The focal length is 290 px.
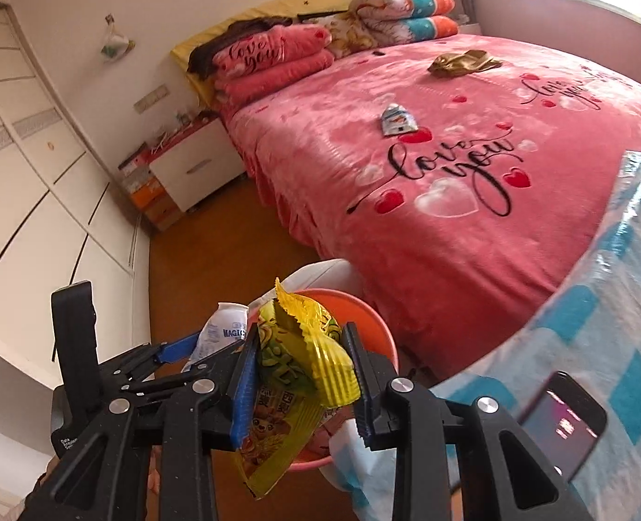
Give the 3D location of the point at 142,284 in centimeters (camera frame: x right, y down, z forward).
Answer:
(-97.2, 13.4, 135.6)

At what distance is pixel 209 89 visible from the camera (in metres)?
1.477

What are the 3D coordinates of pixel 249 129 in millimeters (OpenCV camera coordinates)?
(-293, -551, 1095)

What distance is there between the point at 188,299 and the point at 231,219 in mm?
519

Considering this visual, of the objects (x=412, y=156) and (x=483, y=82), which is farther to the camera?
(x=483, y=82)

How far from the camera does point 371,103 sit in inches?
31.93

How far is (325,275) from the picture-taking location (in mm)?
431

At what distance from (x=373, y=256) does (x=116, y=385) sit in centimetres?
39.6

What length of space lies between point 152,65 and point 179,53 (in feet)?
0.704

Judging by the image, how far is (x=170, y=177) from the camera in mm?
1497

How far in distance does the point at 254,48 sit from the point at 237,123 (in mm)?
418

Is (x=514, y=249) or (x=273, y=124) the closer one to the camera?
(x=514, y=249)

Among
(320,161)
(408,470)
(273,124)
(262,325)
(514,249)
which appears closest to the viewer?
(408,470)

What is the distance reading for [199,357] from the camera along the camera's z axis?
0.237m

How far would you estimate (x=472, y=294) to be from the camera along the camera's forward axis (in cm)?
30.7

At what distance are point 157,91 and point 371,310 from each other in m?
2.006

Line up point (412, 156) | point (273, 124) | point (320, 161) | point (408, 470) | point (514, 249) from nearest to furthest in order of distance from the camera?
point (408, 470) → point (514, 249) → point (412, 156) → point (320, 161) → point (273, 124)

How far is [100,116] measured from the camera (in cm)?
133.0

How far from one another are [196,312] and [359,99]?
107.1cm

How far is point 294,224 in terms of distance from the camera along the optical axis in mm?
919

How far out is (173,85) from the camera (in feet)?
4.875

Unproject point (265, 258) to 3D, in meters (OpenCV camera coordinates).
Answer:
(-0.236, -0.010, 1.232)

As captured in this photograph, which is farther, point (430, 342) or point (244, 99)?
point (244, 99)
